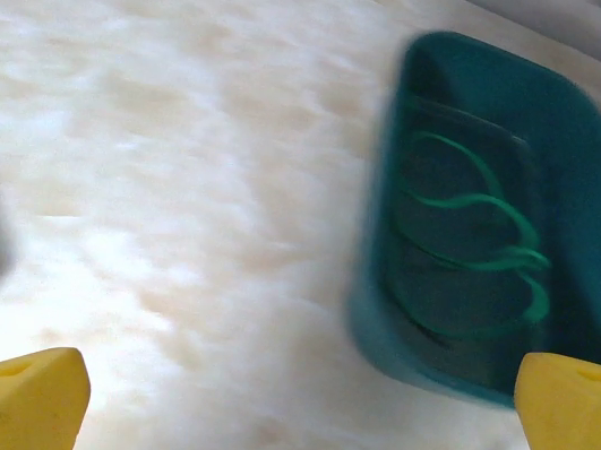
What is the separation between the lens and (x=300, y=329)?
25.9cm

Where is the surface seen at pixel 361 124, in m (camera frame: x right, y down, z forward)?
(0.047, -0.077, 0.340)

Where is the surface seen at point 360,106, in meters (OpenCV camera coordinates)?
(0.047, -0.093, 0.347)

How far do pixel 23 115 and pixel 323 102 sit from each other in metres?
0.203

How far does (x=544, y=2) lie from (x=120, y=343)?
0.511 metres

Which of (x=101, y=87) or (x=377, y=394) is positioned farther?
(x=101, y=87)

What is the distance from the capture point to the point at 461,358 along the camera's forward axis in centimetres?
27.4

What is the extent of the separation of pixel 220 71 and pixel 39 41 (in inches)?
4.86

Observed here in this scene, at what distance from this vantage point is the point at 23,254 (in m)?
0.237

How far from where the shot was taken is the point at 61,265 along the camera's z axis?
0.240 meters

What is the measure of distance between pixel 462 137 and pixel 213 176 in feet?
0.665

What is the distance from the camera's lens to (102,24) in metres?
0.317

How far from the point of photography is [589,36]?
47.6cm

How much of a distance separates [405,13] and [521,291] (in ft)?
0.901

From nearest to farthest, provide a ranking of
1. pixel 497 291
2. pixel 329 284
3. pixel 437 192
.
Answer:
pixel 329 284
pixel 497 291
pixel 437 192

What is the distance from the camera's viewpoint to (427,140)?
34.6cm

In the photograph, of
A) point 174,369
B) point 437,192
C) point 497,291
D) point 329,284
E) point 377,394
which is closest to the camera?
point 174,369

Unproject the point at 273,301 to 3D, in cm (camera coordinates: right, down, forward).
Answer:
(-1.6, 4.5, 26.2)

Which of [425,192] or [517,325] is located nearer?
[517,325]

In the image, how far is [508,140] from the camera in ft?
1.190

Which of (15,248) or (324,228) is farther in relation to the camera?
(324,228)

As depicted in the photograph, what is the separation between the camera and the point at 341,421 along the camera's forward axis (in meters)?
0.244

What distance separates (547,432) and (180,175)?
0.242 m
